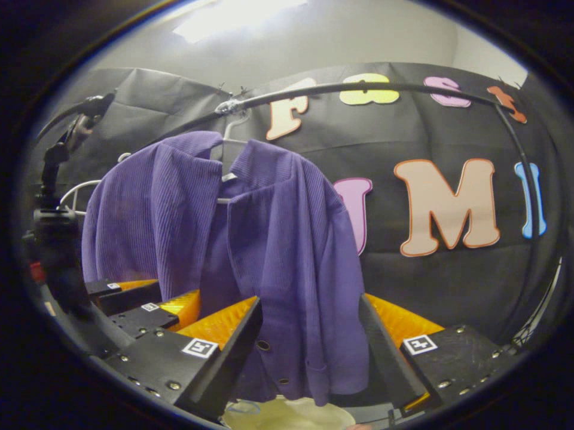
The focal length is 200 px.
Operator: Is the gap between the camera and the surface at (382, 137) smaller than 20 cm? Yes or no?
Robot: No.
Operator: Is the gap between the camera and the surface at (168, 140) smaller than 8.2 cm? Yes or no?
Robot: No.
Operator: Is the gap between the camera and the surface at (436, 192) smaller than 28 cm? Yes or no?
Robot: No.
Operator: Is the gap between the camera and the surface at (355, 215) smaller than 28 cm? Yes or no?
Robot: No.
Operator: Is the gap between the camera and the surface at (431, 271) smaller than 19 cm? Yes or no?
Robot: No.
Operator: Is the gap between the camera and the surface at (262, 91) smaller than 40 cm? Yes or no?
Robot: No.
